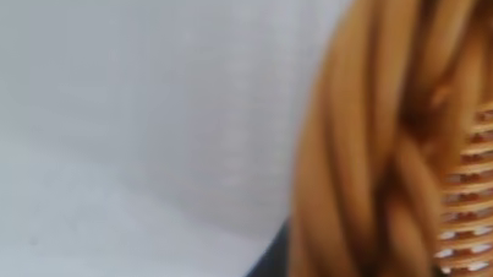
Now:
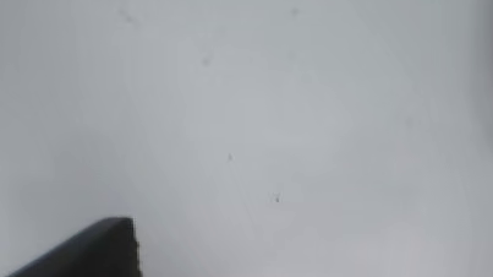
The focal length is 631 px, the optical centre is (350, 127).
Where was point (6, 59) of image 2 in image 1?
out of view
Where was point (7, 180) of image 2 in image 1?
out of view
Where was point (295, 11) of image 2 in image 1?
out of view
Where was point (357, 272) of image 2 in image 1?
out of view
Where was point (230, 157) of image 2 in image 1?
out of view
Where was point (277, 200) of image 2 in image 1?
out of view
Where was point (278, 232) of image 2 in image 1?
out of view
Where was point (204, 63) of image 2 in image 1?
out of view
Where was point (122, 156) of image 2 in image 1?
out of view
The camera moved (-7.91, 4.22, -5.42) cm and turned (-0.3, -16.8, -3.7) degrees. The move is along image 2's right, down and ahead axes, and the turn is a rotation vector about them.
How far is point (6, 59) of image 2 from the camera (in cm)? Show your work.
Same point in image 1: out of view, so can't triangulate
Estimated depth ≈ 25.1 cm
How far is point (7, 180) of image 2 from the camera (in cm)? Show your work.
Same point in image 1: out of view, so can't triangulate
Estimated depth ≈ 27.2 cm
